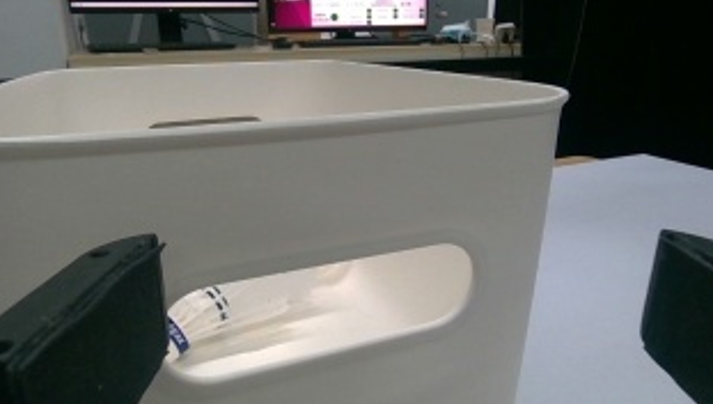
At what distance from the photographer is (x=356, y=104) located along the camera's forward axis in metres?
0.309

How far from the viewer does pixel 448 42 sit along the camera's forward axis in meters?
1.880

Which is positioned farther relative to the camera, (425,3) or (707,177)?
(425,3)

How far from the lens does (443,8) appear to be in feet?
10.294

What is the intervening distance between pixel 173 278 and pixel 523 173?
0.097 metres

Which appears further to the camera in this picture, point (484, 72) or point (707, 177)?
point (484, 72)

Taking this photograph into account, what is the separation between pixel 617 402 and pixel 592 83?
4.785ft

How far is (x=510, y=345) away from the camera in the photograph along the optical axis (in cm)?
16.5

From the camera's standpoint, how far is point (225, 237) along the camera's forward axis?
11.0 cm

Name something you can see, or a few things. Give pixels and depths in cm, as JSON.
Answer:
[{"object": "shuttlecock", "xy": [214, 315], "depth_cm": 27.6}]

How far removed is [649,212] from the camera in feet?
1.582

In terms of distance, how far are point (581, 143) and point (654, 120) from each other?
0.229 m

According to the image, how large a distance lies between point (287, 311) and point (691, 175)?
0.540 m

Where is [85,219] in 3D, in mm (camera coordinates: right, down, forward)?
(-54, 4, 99)

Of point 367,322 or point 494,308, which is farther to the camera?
point 367,322

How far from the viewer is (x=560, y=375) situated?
0.253 metres

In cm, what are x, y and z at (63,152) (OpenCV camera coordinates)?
(-5.6, -0.9, 9.4)

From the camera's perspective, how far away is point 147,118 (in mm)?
331
